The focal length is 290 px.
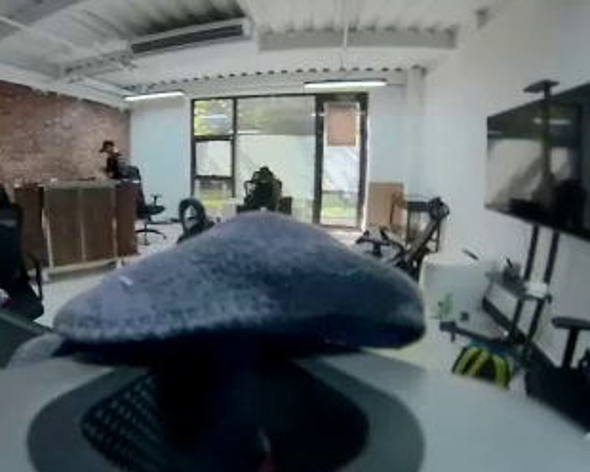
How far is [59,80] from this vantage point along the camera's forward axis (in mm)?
3024

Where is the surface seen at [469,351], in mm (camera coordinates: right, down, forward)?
(953, 629, 1472)

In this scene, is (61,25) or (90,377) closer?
(90,377)

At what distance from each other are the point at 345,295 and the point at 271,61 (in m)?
4.913

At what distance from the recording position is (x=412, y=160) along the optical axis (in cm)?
453.1

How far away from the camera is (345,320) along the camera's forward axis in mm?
84

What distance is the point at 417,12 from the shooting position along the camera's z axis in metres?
2.468

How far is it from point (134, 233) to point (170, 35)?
2299mm

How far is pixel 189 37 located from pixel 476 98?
312.4 centimetres

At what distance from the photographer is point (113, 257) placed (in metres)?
2.756

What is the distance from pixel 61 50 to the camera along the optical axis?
2.514 m

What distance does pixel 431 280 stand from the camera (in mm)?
2578

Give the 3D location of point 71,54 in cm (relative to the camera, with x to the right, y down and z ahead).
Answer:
(-306.8, -254.6, 271.3)

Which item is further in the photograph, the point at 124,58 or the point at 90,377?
the point at 124,58

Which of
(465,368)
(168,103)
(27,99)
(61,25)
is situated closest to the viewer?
(465,368)

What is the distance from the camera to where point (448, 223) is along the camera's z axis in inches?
139.11

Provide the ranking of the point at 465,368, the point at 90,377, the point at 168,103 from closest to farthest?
the point at 90,377
the point at 465,368
the point at 168,103

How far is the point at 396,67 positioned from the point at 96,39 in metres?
4.562

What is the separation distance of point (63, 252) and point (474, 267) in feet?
12.863

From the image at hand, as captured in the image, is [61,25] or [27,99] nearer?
[61,25]

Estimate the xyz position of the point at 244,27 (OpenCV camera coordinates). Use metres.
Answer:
(-0.419, -2.059, 2.353)

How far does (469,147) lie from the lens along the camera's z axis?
294.4cm

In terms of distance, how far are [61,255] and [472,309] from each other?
13.149 feet
